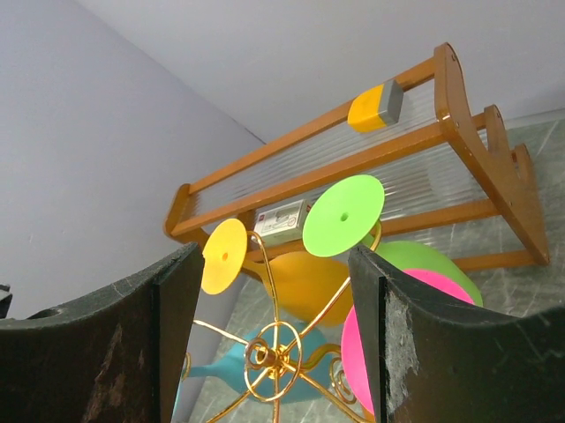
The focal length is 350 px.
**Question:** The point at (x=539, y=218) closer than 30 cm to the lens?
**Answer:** No

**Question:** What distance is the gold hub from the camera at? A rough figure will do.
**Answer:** Approximately 25 cm

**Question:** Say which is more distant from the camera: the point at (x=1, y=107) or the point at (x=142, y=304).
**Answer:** The point at (x=1, y=107)

